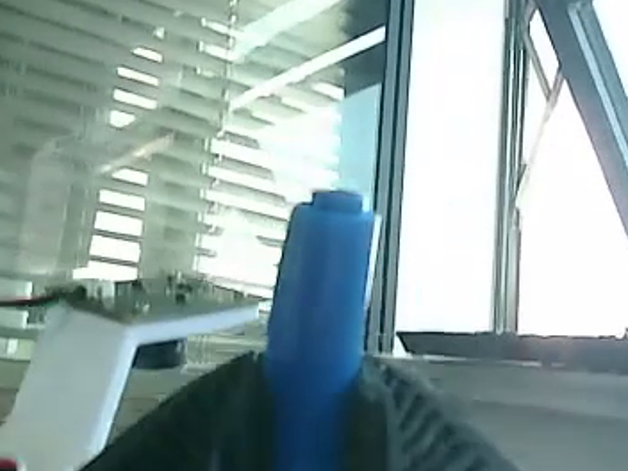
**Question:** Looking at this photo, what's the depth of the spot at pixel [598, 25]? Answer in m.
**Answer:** Its depth is about 0.936 meters.

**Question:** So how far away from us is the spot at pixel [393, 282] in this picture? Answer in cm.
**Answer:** About 82.1 centimeters.

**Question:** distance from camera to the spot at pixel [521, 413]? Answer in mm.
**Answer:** I'd estimate 625 millimeters.

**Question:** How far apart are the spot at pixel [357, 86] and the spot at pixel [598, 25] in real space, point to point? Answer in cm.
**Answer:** roughly 30.3 centimeters

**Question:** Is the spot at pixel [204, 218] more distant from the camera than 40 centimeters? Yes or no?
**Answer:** yes

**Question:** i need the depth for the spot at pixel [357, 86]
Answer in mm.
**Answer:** 890 millimeters, roughly.

